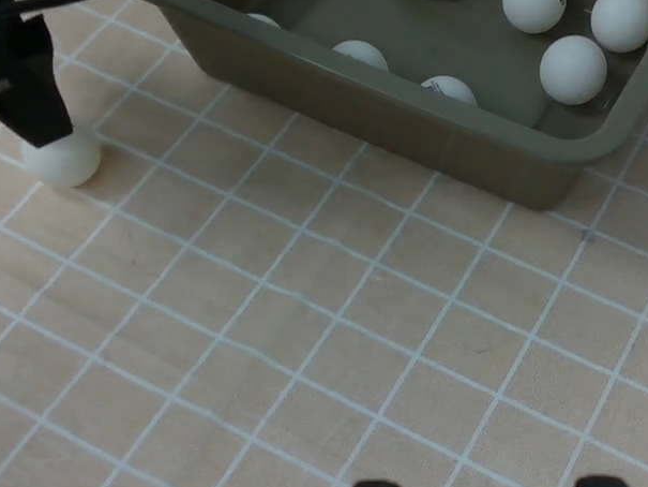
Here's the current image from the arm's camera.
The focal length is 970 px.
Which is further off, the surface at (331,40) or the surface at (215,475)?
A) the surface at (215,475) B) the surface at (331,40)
B
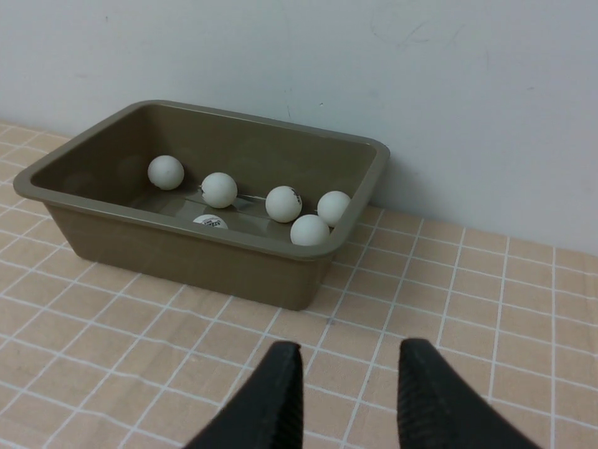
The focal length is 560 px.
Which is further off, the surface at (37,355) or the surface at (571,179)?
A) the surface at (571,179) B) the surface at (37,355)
A
